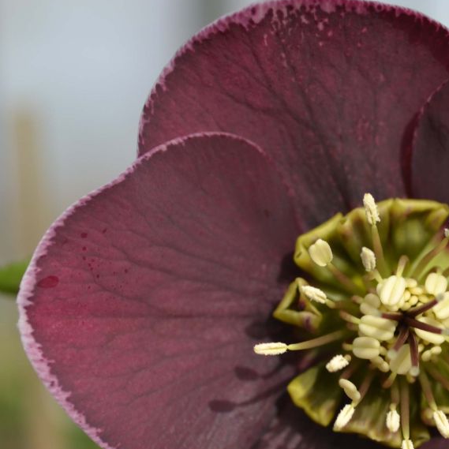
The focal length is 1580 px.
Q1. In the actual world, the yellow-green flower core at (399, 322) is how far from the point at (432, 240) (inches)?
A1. 0.4 in.

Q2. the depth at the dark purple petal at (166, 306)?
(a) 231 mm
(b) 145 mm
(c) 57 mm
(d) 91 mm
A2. (b) 145 mm

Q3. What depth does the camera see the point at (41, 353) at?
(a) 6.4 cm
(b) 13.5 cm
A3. (b) 13.5 cm

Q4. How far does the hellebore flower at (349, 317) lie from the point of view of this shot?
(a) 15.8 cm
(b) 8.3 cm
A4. (a) 15.8 cm

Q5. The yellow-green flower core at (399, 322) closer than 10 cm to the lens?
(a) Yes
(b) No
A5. (b) No

